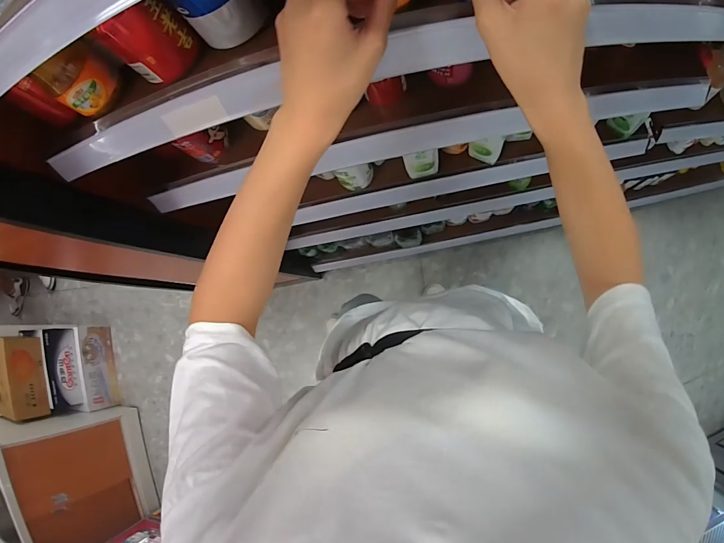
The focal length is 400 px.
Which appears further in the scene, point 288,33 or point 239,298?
point 239,298

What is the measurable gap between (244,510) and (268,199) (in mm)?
219

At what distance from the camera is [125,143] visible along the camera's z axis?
343 mm

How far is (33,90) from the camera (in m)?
0.266

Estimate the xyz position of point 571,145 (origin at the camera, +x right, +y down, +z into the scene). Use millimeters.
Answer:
(141, -80, 233)

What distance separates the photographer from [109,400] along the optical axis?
147.1 centimetres

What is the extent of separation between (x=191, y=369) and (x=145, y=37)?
0.275m

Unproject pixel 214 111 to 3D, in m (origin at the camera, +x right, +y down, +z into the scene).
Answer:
(-0.133, -0.142, 0.324)

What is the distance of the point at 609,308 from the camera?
30.2cm

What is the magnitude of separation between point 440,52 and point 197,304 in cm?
29.9

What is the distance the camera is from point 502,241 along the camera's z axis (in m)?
1.388

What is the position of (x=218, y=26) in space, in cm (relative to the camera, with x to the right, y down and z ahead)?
(-12.1, -20.3, 27.6)

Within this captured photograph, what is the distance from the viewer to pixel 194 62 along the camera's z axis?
12.07 inches

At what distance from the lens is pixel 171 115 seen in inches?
12.78

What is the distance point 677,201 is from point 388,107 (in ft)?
4.209

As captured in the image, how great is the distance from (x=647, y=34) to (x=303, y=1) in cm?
31.7

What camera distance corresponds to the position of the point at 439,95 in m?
0.462

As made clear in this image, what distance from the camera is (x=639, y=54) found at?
1.305ft

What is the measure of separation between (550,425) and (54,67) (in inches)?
19.28
